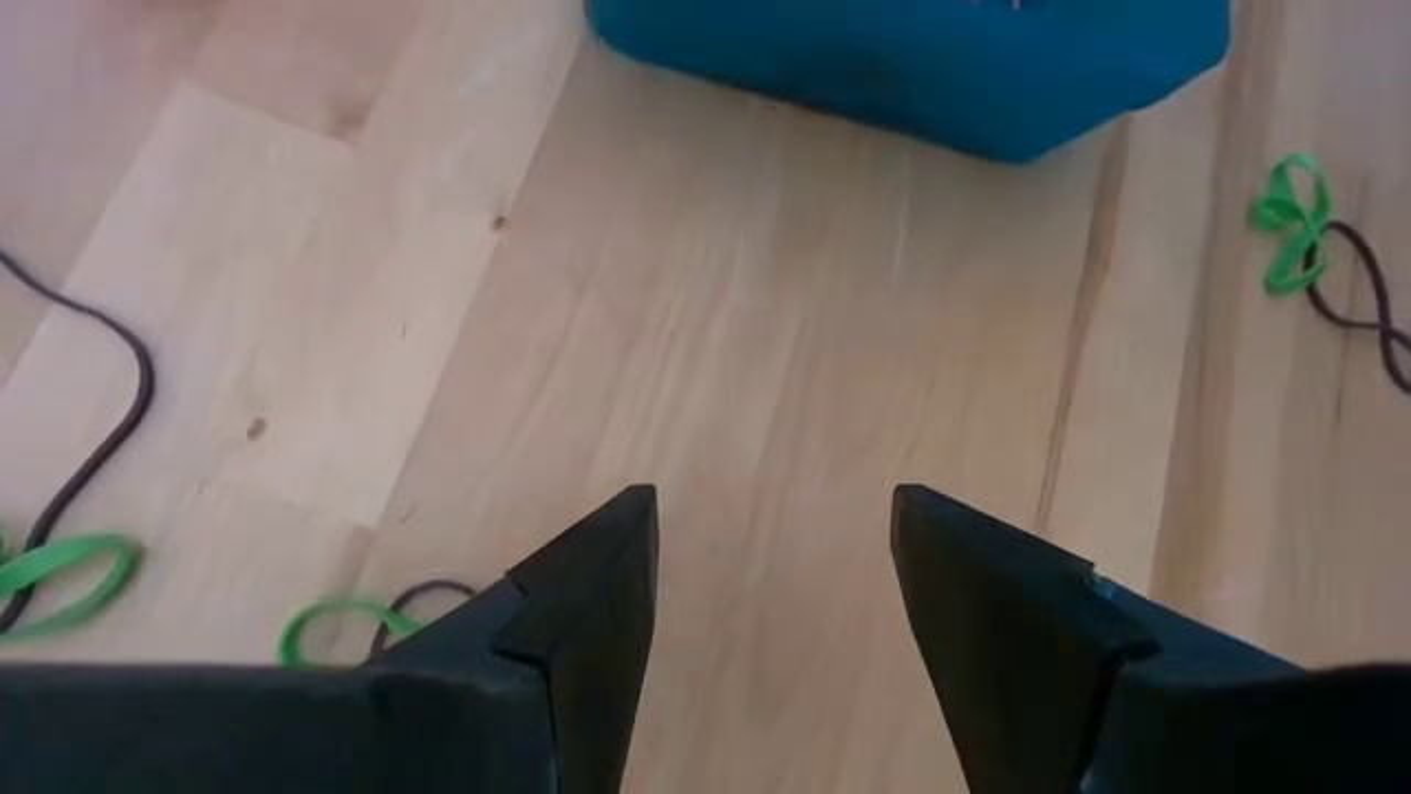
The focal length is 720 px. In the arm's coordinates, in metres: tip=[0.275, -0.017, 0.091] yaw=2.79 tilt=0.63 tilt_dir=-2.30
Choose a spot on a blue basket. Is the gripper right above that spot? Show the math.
Blue basket: pixel (993, 78)
Spot straight below the gripper: (658, 550)
Error right in the image ≈ 0.086 m
Error up in the image ≈ 0.132 m
Image right, in the arm's axes = (cos(yaw), sin(yaw)) = (cos(2.79), sin(2.79)) = (-0.939, 0.344)
Image up, in the arm's axes = (-sin(yaw), cos(yaw)) = (-0.344, -0.939)
Move = error right * image right + error up * image up = 0.086 * (-0.939, 0.344) + 0.132 * (-0.344, -0.939) = (-0.126, -0.094) m
Target = tip + move = (0.275, -0.017) + (-0.126, -0.094) = (0.149, -0.111) m
Length of the move = sqrt((-0.126)^2 + (-0.094)^2) = 0.157 m
Lined up (within 0.02 m)? 0.157 >= 0.02, so no
